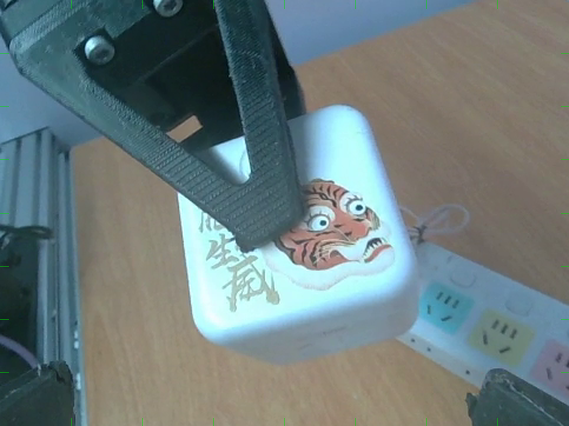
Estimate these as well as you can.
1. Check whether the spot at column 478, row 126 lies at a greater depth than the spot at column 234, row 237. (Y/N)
Y
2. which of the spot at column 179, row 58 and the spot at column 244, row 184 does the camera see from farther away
spot at column 179, row 58
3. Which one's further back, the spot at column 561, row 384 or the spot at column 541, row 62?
spot at column 541, row 62
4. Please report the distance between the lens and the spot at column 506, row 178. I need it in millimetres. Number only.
448
